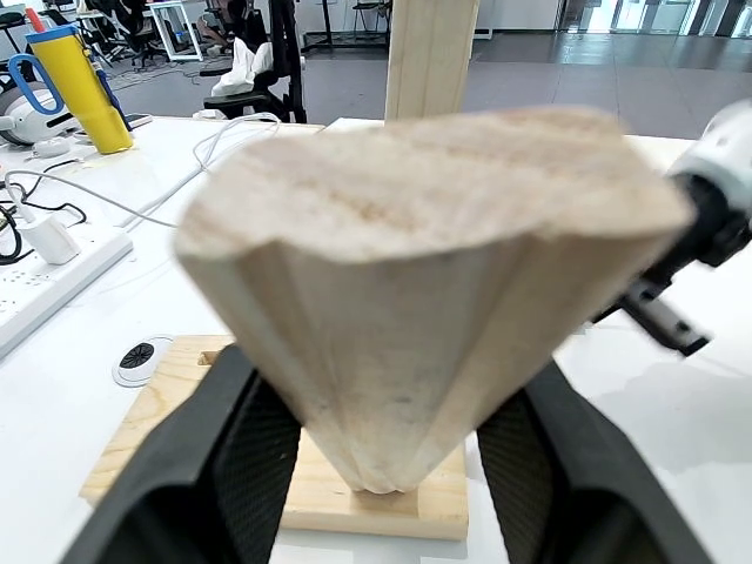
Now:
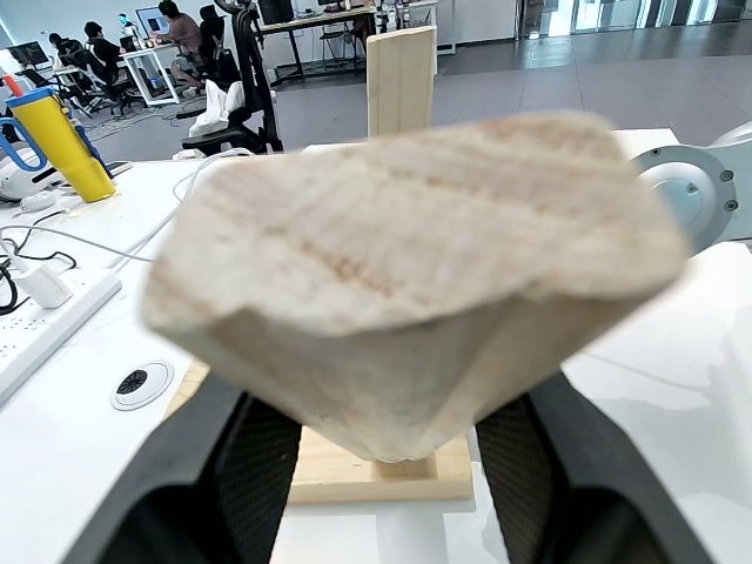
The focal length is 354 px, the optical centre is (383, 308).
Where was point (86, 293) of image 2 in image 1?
[95, 251]
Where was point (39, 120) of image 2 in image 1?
[59, 60]
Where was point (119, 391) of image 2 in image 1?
[122, 365]
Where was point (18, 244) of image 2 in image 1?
[26, 191]
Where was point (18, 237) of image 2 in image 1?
[27, 183]
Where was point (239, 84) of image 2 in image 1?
[268, 46]
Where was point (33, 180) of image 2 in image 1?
[48, 124]
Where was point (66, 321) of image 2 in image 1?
[71, 280]
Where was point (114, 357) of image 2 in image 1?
[120, 325]
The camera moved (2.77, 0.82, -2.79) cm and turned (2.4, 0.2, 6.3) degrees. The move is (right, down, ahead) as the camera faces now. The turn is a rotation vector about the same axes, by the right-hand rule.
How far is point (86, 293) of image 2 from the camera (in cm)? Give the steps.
Same point in image 1: (95, 251)
Lens distortion: small
Corrected for the turn = (95, 251) rotated by (-2.4, -0.2, -6.3) degrees = (90, 298)
Disparity in y = 298 - 293 = 5 px, too small to triangulate
Depth by eye ~ 44.2 cm
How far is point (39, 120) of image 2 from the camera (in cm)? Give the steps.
Same point in image 1: (59, 60)
Lens distortion: small
Corrected for the turn = (59, 60) rotated by (-2.4, -0.2, -6.3) degrees = (41, 116)
Disparity in y = 116 - 120 = -4 px, too small to triangulate
Depth by eye ~ 63.1 cm
